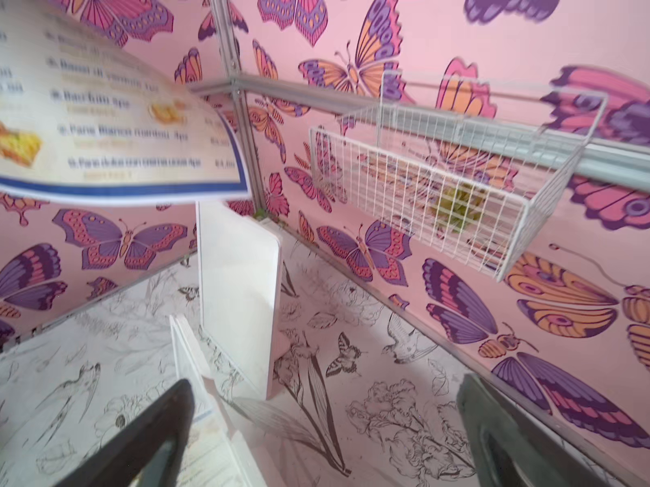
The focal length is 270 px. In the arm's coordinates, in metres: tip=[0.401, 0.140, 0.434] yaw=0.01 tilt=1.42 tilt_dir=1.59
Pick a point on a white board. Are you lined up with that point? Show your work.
White board: pixel (237, 246)
Going straight down, the gripper lands: below the picture
Offset right in the picture ~ -0.151 m
Offset up in the picture ~ 0.299 m
Picture right, in the arm's axes = (cos(yaw), sin(yaw)) = (cos(0.01), sin(0.01)) = (1.000, 0.010)
Picture up, in the arm's axes = (-sin(yaw), cos(yaw)) = (-0.010, 1.000)
Move = offset right * picture right + offset up * picture up = -0.151 * (1.000, 0.010) + 0.299 * (-0.010, 1.000) = (-0.154, 0.297) m
Target = tip + move = (0.401, 0.140) + (-0.154, 0.297) = (0.247, 0.437) m
Length of the move = sqrt((-0.154)**2 + 0.297**2) = 0.335 m
Lined up (within 0.02 m)? 0.335 >= 0.02, so no
